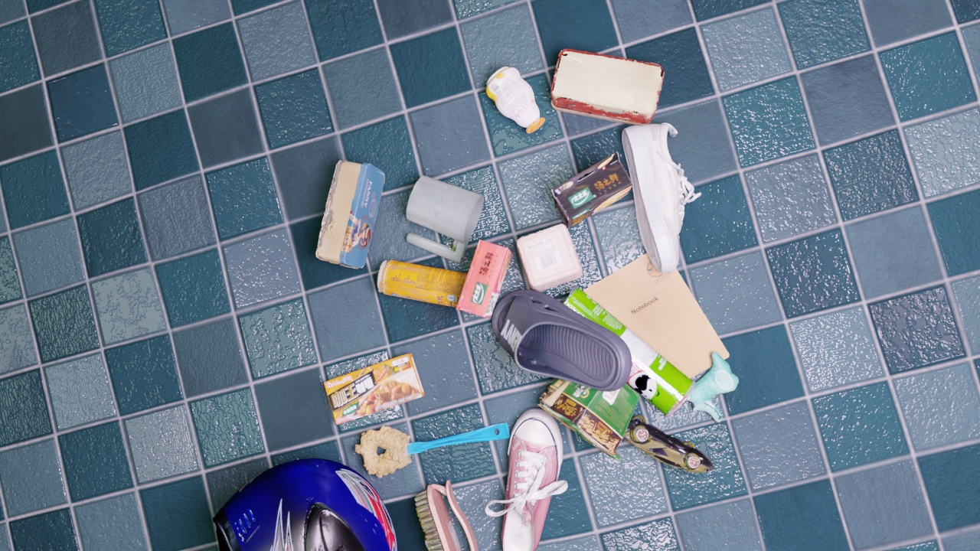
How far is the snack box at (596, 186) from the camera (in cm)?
108.8
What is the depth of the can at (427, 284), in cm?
114.6
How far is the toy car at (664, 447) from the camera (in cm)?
108.7
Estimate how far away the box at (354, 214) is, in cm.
114.9
